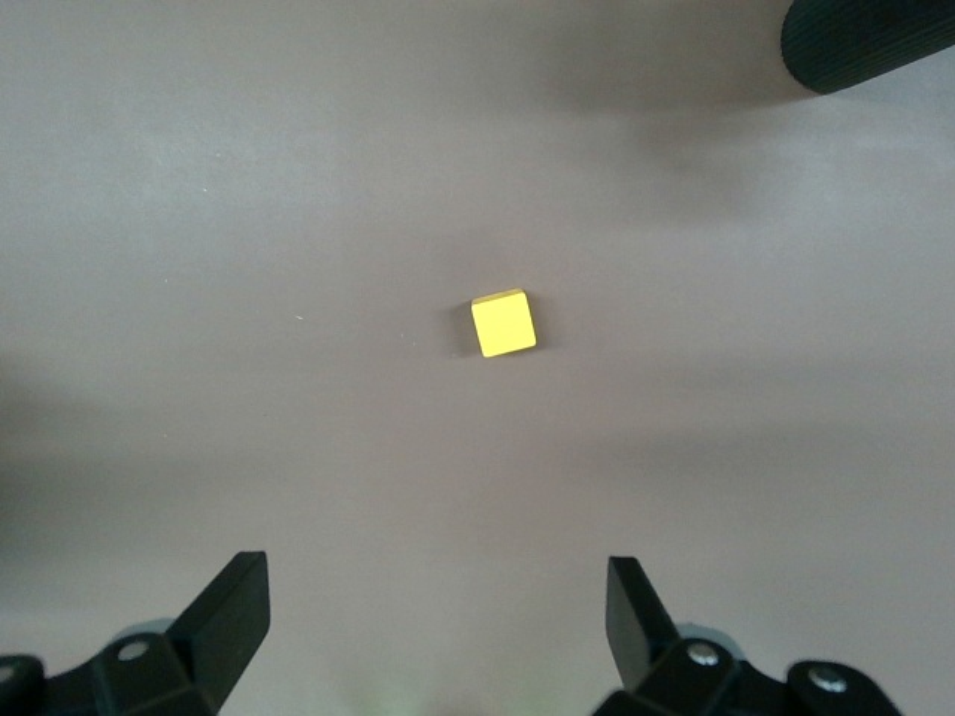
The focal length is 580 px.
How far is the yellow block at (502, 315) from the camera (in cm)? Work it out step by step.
True size ≈ 5.2 cm
Edges: (497, 294), (510, 351)
Size in pixels = √((510 − 497)² + (351 − 294)²) = 58 px
Depth = focal length × true size / size in pixels = 580 × 5.2 / 58 = 52.0 cm
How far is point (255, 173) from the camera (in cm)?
53.5
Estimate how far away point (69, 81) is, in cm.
51.7
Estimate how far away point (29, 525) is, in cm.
60.9
